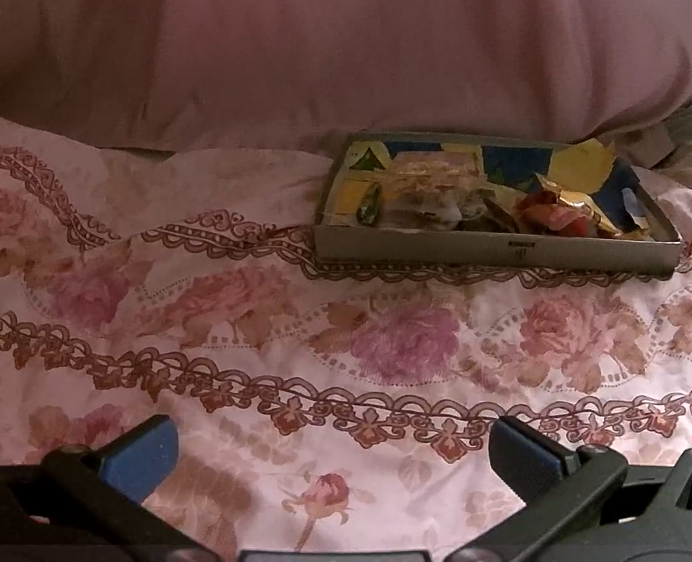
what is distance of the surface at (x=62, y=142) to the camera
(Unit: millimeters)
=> It's about 513 mm away.
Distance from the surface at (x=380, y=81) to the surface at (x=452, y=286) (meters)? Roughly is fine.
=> Around 0.41 m, point to point.
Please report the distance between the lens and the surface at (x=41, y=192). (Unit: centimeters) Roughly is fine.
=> Somewhere near 44 cm.
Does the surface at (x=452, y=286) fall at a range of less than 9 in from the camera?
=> nope
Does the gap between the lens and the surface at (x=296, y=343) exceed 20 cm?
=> yep
